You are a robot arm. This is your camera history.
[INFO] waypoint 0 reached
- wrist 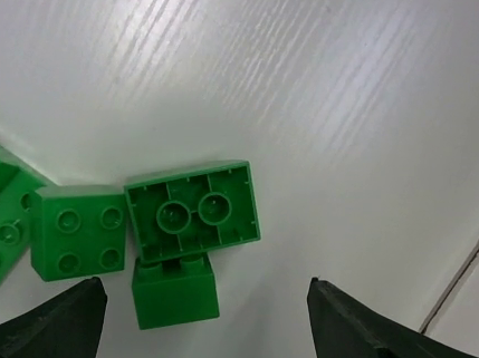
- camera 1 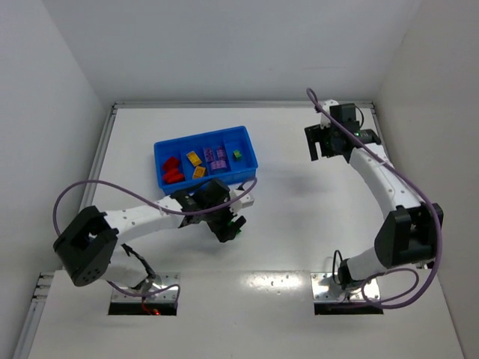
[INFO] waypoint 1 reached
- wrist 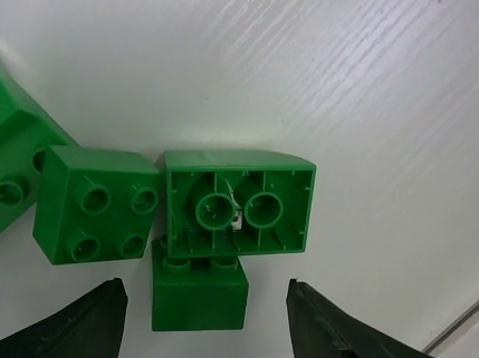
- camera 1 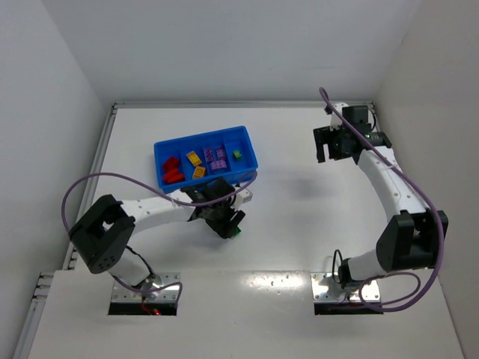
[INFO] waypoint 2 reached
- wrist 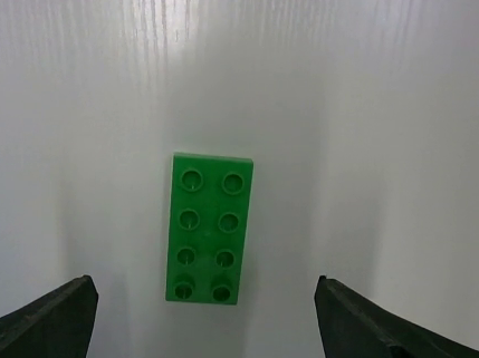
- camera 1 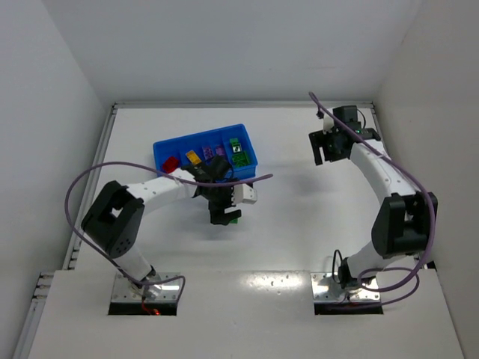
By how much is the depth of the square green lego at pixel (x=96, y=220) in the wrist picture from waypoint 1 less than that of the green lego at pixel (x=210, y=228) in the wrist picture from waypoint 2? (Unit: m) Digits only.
0.048
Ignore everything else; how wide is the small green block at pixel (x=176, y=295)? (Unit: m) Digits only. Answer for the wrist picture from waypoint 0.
0.031
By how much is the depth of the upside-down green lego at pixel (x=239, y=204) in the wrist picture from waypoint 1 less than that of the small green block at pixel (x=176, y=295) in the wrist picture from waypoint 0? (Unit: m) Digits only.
0.023
